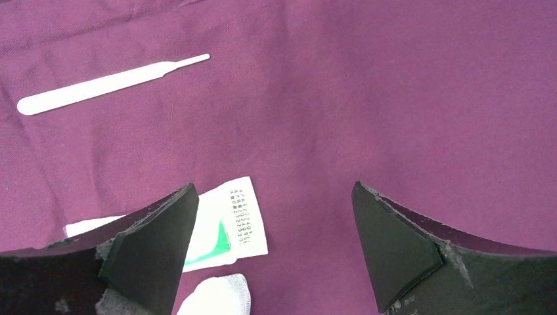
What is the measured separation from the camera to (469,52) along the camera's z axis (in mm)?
228

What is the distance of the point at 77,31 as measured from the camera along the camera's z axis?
7.16 inches

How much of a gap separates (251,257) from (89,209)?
117mm

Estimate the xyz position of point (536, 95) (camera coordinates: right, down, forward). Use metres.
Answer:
(0.222, -0.054, 0.241)

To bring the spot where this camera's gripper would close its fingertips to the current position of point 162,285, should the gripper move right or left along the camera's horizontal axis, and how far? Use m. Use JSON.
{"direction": "left", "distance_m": 0.041}

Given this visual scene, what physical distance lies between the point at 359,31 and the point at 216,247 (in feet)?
0.626

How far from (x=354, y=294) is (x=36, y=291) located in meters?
0.221

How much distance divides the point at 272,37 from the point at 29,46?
156 millimetres

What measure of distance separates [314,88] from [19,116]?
19.7 cm

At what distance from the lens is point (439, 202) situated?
0.767 feet

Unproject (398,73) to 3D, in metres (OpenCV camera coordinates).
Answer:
(0.094, -0.066, 0.219)

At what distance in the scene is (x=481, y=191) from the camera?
0.239 metres

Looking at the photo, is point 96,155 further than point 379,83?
No

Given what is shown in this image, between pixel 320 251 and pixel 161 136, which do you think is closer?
pixel 161 136

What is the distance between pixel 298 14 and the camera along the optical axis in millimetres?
203

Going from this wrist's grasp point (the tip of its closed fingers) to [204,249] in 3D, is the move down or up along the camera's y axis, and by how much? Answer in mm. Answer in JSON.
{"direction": "down", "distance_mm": 48}

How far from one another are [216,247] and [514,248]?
6.81 inches

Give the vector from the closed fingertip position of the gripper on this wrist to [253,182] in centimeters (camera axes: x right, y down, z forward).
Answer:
(-1.6, 0.0, 5.8)

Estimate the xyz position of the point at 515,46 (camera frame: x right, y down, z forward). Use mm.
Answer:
(198, -93, 234)

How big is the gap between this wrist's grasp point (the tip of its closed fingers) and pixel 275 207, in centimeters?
6.5

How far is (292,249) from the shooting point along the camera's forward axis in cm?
21.6

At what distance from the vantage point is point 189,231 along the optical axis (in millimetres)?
136

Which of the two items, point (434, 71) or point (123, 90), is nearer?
point (123, 90)

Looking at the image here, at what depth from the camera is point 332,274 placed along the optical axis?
0.222m

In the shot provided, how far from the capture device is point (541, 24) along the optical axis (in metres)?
0.235
